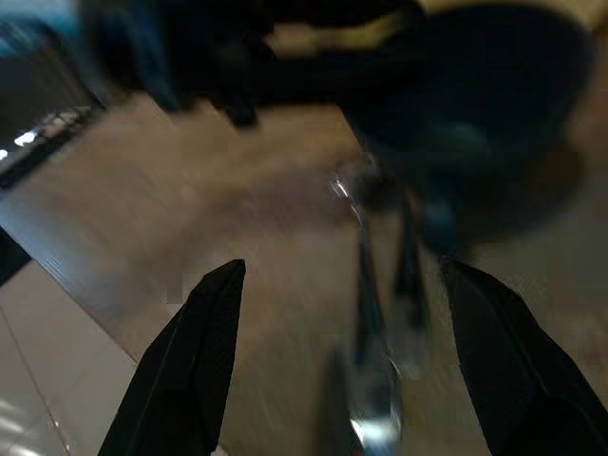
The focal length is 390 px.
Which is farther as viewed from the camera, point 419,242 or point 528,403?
point 419,242

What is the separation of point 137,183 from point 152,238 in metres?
0.108

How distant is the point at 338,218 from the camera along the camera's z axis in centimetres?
23.2

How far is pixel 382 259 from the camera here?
19.6 cm

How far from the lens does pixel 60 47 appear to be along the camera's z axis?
0.145 m

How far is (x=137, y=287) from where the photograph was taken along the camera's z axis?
26.8 cm

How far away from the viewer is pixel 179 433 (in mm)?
66

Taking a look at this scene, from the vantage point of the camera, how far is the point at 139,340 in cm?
22.7

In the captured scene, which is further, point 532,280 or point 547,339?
point 532,280

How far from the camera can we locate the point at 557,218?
17.7 centimetres

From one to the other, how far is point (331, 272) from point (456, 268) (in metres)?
0.111

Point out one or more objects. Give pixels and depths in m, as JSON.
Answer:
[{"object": "cutlery", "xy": [374, 286], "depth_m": 0.188}]

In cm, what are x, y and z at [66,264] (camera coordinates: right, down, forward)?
(-20.2, 3.5, 32.6)

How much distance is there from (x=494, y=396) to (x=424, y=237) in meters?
0.122

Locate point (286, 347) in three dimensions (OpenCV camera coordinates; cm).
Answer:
(-0.9, 5.9, 18.4)

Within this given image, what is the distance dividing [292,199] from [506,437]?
0.680 ft

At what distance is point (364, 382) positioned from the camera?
15.9cm

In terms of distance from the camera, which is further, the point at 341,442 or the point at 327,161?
the point at 327,161
